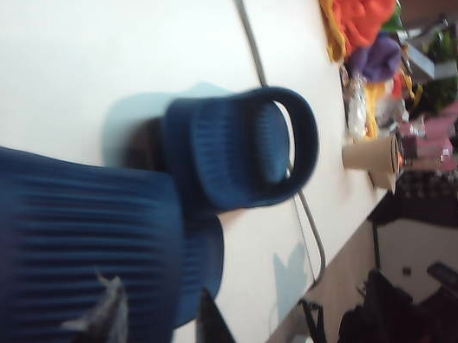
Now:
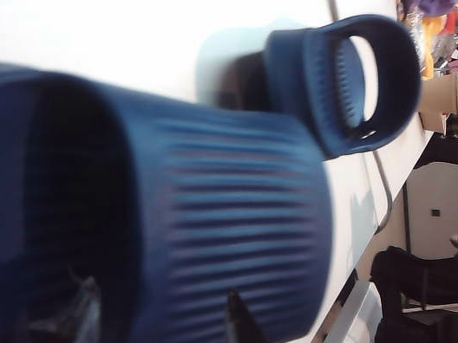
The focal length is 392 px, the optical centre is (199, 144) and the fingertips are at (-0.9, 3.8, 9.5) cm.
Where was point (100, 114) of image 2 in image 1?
out of view
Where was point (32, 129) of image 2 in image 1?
out of view
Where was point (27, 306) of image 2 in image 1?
out of view
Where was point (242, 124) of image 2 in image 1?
[102, 180]
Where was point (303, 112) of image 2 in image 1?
[188, 171]
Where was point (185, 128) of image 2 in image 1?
[38, 183]
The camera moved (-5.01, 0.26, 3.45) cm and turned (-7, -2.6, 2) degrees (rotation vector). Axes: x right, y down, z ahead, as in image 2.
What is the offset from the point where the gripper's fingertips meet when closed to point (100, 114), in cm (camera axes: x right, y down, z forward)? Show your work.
Match in image 1: out of view, so can't triangulate
Estimated depth ≈ 11.7 cm
Right of the camera = (x - centre x) · depth / focal length = (100 - 199) · 11.7 / 392 = -3.0 cm
Down from the camera = (y - centre y) · depth / focal length = (114 - 144) · 11.7 / 392 = -0.9 cm
Offset = (right, down, depth) - fingertips = (-3.0, -0.9, 11.7) - (-0.9, 3.8, 9.5) = (-2.1, -4.7, 2.2) cm
Would closing now pinch that exact spot? no
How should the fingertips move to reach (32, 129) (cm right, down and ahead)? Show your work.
Match in image 1: out of view, so can't triangulate
Estimated depth ≈ 11.4 cm
Right of the camera = (x - centre x) · depth / focal length = (32 - 199) · 11.4 / 392 = -4.9 cm
Down from the camera = (y - centre y) · depth / focal length = (129 - 144) · 11.4 / 392 = -0.4 cm
Offset = (right, down, depth) - fingertips = (-4.9, -0.4, 11.4) - (-0.9, 3.8, 9.5) = (-4.0, -4.2, 1.9) cm
Would closing now pinch that exact spot? no
